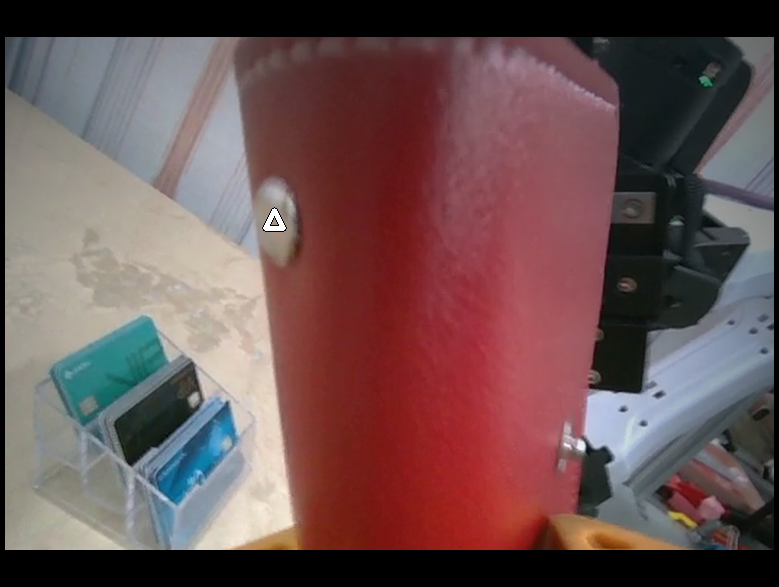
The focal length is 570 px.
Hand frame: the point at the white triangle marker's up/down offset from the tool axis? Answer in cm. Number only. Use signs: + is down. -5.8
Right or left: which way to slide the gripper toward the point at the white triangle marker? left
